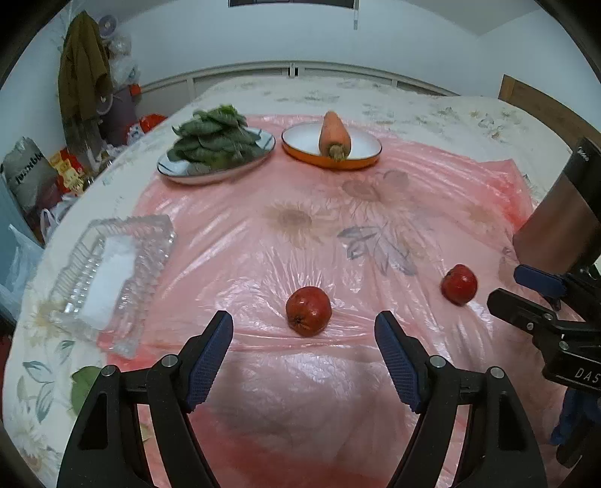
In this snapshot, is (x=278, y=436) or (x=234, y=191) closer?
(x=278, y=436)

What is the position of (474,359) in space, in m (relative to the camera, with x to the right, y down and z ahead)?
(0.147, 0.090, 0.138)

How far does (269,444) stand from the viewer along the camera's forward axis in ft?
0.342

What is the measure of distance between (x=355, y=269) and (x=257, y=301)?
8.7cm

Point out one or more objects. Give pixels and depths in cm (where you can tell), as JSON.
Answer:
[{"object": "pink plastic sheet", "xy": [308, 225], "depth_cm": 22.3}, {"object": "carrot", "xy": [334, 135], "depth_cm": 29.8}, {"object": "clear glass tray", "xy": [109, 278]}, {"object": "tall dark cylinder", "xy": [560, 225]}, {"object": "green leaf", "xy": [85, 385]}, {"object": "orange-rimmed dish", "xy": [361, 158], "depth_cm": 30.8}]

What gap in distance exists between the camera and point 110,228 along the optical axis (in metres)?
0.206

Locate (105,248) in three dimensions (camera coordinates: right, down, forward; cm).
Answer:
(-23.6, -0.6, 20.3)

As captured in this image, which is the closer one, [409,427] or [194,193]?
[409,427]

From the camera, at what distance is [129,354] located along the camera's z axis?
0.441 feet

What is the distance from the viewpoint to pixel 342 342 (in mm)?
155

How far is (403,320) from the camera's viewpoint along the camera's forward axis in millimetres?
165

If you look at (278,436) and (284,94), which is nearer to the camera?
(278,436)

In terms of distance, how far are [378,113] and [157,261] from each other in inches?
25.93

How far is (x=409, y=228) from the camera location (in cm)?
23.4

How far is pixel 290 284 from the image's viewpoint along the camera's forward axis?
18.0 cm

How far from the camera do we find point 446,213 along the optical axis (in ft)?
0.850

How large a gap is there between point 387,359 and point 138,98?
7.312 feet

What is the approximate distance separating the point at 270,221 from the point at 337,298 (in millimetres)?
100
